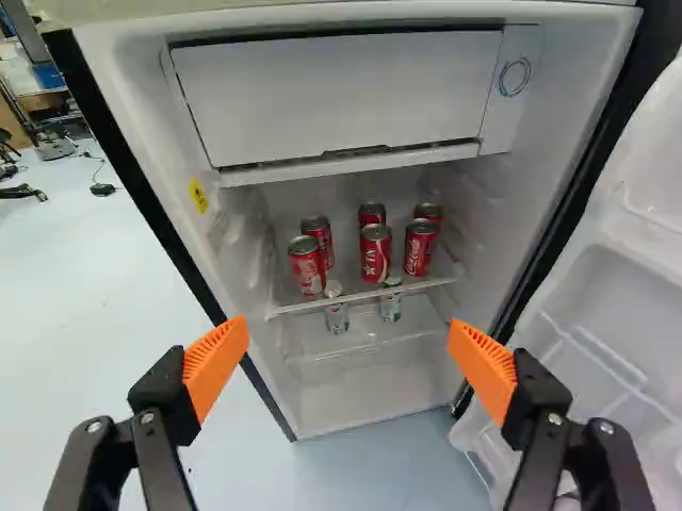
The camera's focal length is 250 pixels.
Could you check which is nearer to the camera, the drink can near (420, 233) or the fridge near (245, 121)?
The fridge
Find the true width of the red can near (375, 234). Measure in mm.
54 mm
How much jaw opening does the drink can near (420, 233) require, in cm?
4.7 cm
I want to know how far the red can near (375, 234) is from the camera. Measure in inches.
17.7 in
